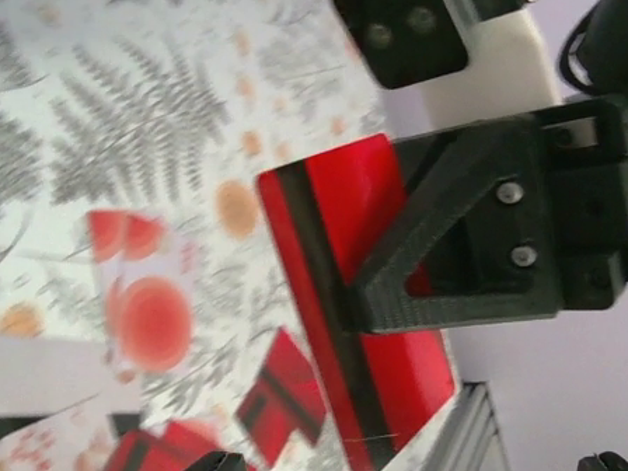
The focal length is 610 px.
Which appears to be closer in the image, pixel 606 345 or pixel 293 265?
pixel 293 265

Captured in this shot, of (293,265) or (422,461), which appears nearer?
(293,265)

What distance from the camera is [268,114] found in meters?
0.488

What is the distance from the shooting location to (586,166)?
18.7 centimetres

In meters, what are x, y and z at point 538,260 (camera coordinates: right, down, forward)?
(0.072, 0.008, 0.185)

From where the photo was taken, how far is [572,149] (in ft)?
0.625

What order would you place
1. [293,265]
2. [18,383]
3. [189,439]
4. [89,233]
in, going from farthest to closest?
[189,439] > [89,233] > [18,383] > [293,265]

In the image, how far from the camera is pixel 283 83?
51.4 cm

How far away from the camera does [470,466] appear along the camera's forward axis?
27.76 inches

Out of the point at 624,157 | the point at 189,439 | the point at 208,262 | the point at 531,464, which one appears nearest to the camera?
the point at 624,157

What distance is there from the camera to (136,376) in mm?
340

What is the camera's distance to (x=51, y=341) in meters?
0.304

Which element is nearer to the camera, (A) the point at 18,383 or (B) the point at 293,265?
(B) the point at 293,265

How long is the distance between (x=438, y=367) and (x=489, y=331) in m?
0.632

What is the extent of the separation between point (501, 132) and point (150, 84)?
0.267 m

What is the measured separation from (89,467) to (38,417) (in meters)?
0.037

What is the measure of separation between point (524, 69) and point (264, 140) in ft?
0.990

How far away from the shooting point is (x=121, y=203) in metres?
0.355

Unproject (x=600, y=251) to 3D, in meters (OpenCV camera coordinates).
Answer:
(0.093, 0.005, 0.185)

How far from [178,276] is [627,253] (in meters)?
0.266

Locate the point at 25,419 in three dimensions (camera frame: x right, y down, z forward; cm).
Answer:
(-12.7, 8.3, 28.7)

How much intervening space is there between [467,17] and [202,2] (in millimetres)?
295

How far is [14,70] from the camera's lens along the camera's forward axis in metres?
0.317
